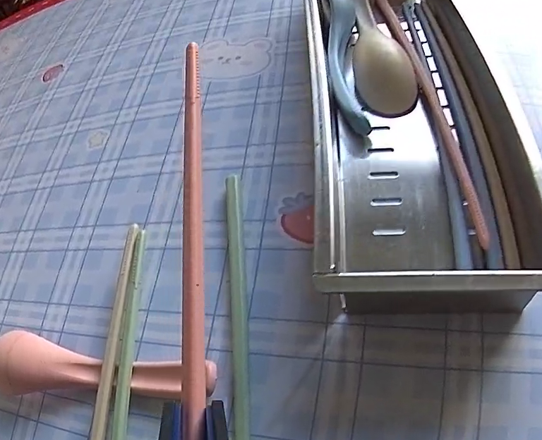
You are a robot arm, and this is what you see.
1. how far the spot at x=445, y=1 from the spot at x=159, y=76
Use centimeters. Just the number.
21.2
2. Could you tell me how far apart the spot at x=537, y=240 and the spot at x=143, y=44 really are (centimeters)? Just the number.
33.0
3. Is the spot at x=178, y=293 nearer to the camera than the spot at x=143, y=44, or the other way round?
spot at x=178, y=293
4. Which one's further back, the spot at x=445, y=1 or the spot at x=159, y=76?
spot at x=159, y=76
5. distance from the spot at x=0, y=326 to the spot at x=490, y=312 (centimeters)? Just the number.
26.8
6. Tell me the distance from the viewpoint to the spot at x=537, y=240. Use centimeters. Just the number.
15.2
7. For this image, is the camera closer to the spot at x=490, y=312 or not, when compared with the spot at x=0, y=326?
Yep
